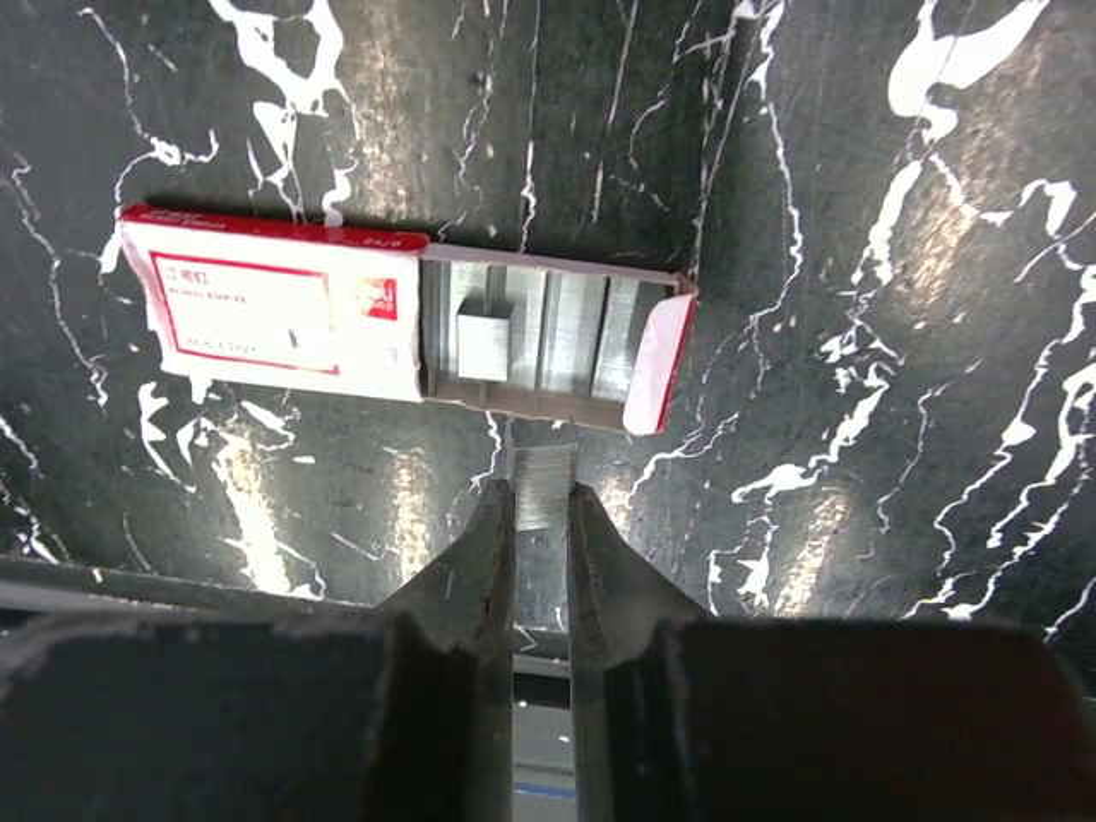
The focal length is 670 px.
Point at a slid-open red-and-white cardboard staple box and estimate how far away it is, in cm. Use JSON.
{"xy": [386, 315], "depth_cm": 15.1}
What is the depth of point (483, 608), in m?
0.081
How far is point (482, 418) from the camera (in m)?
0.180
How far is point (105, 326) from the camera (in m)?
0.174
